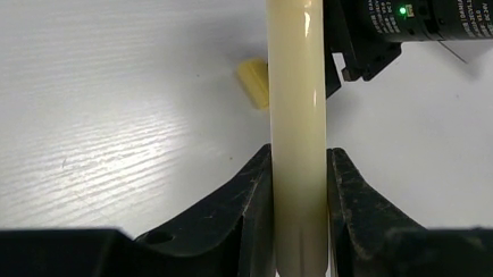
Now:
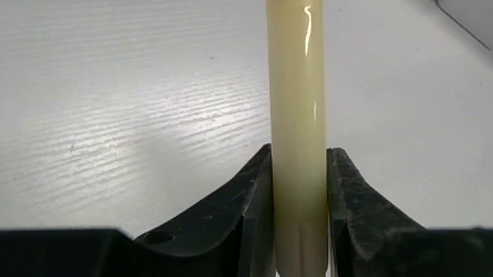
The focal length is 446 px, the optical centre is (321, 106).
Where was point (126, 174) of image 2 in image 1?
[117, 187]
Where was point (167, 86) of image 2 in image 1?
[155, 103]
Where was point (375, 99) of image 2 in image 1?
[356, 111]
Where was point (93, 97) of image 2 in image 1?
[84, 114]
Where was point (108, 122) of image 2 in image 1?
[99, 137]
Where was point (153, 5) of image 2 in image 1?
[141, 26]
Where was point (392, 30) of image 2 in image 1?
hidden
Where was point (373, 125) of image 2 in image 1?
[354, 136]
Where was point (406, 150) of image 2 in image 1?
[387, 159]
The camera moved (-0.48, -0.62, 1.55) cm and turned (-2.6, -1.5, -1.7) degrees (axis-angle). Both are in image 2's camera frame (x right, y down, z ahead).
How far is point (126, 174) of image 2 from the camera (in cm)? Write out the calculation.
In image 1: (117, 187)
Lens distortion: small
Without the rotation = (117, 187) rotated by (2.6, 1.5, 1.7) degrees = (130, 160)
Shift in y = 160 - 174 = -14 px
Pixels from centre = 160 - 106 = 54 px
Depth = (focal length * move down - pixels from centre * move ahead) / shift = (446 * (-0.62) - 54 * 1.55) / (-14) = (-276.52 - 83.7) / (-14) = -360.22 / (-14) = 25.7 cm
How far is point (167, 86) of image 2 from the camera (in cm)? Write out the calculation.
In image 1: (155, 103)
Lens distortion: small
Without the rotation = (155, 103) rotated by (2.6, 1.5, 1.7) degrees = (168, 78)
Shift in y = 78 - 86 = -8 px, too small to triangulate
Depth by eye: about 28.5 cm
